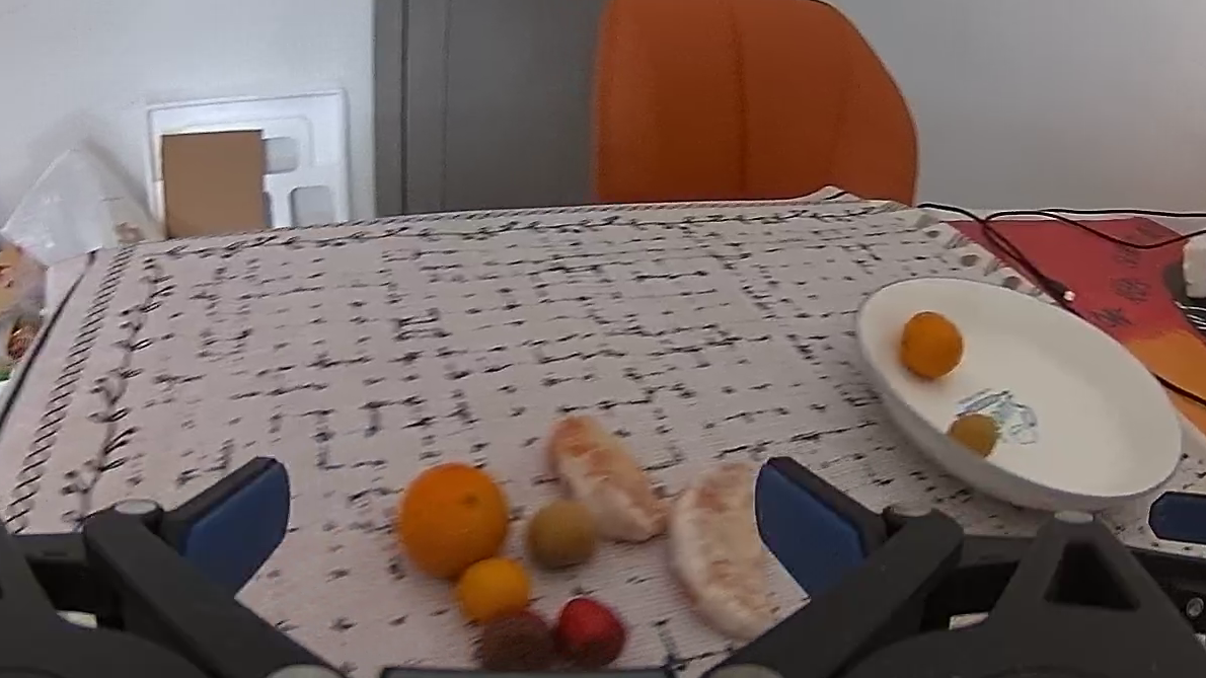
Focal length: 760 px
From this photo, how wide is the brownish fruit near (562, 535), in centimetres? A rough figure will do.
Looks like 3 cm.
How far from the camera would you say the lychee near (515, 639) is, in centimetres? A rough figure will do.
The lychee near (515, 639) sits about 22 cm away.
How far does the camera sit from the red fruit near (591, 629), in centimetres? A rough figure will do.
Estimated at 23 cm.
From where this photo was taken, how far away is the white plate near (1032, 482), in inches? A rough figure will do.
Somewhere near 10 in.
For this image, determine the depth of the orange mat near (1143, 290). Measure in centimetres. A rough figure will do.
About 54 cm from the camera.
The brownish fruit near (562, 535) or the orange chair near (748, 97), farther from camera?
I think the orange chair.
